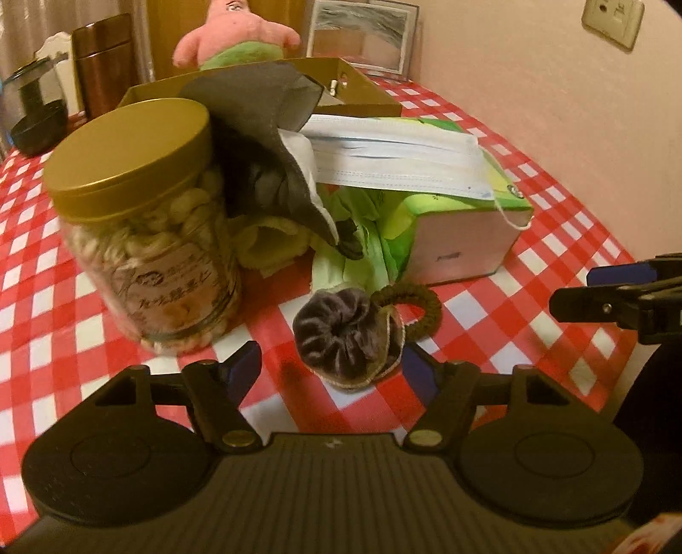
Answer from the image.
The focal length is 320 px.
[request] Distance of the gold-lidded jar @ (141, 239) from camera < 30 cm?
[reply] Yes
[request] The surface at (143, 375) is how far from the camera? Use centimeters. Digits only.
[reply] 8.3
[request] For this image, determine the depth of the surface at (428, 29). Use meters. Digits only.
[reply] 0.470
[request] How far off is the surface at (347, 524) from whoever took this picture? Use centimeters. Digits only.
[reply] 3.8
